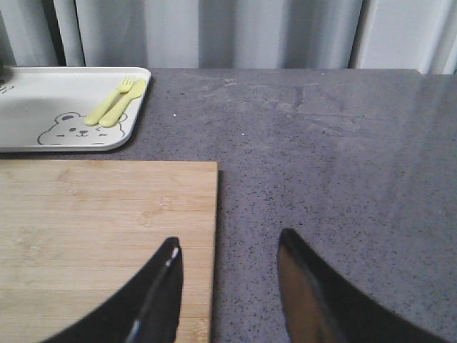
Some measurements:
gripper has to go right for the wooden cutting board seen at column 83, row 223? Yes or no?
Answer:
no
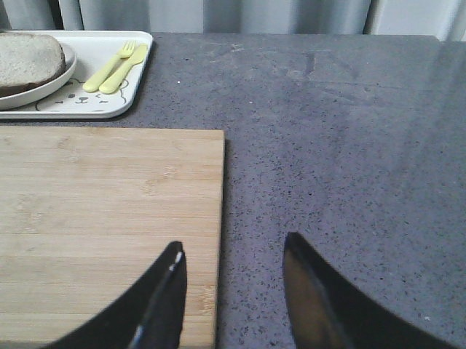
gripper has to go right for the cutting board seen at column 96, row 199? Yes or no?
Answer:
no
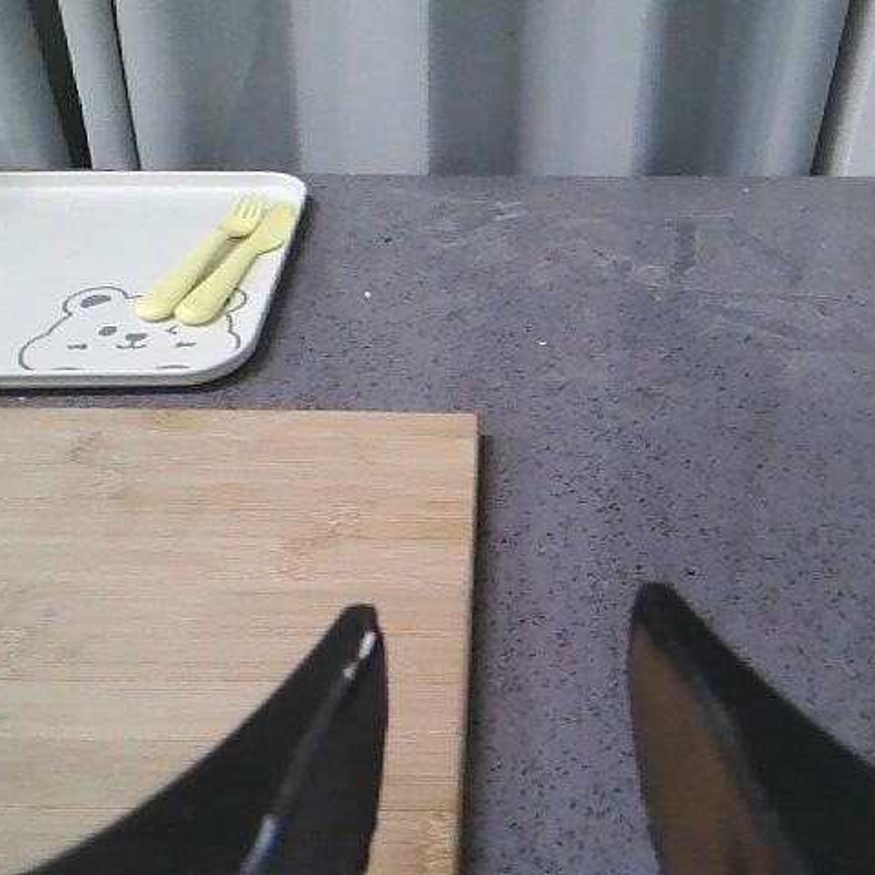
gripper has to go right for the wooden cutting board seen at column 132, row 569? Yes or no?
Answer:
no
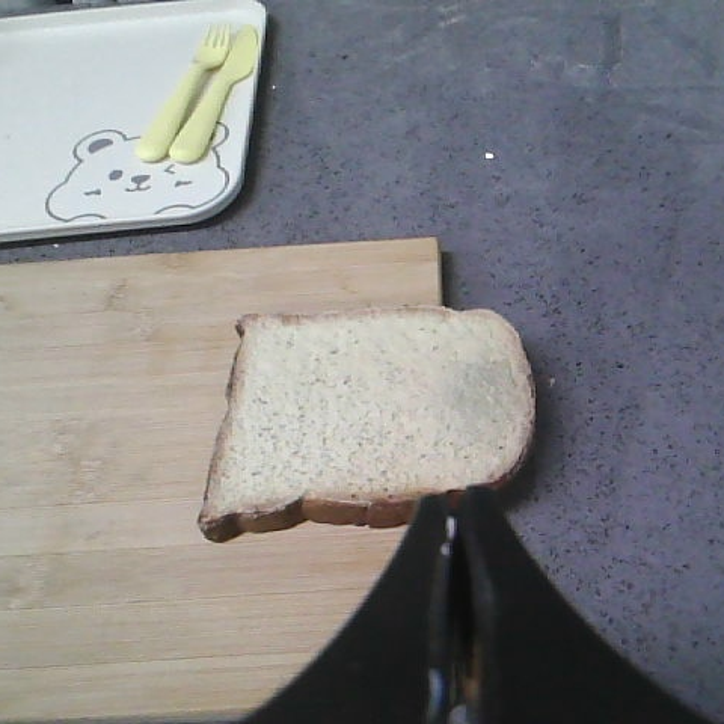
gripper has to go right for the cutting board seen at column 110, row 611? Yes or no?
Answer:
no
